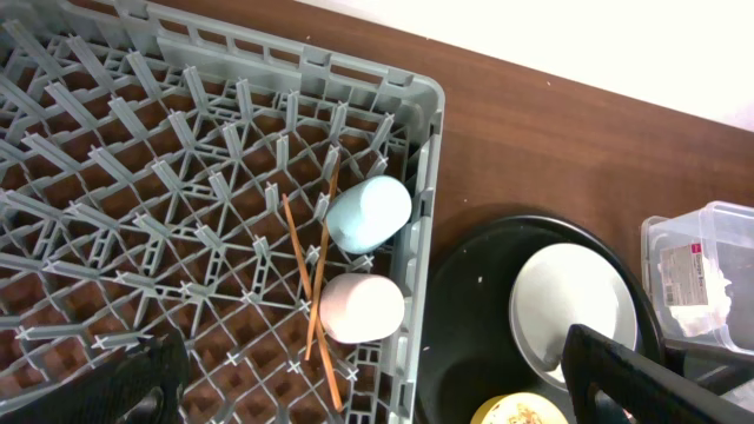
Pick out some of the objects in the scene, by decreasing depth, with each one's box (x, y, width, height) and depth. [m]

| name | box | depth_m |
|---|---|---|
| clear plastic container | [642, 201, 112, 155] | 0.479 |
| black round tray | [416, 216, 248, 208] | 0.468 |
| gray plastic dish rack | [0, 0, 444, 424] | 0.434 |
| wooden chopstick | [283, 194, 60, 217] | 0.399 |
| light blue cup | [325, 175, 86, 79] | 0.371 |
| pink cup | [319, 273, 85, 71] | 0.347 |

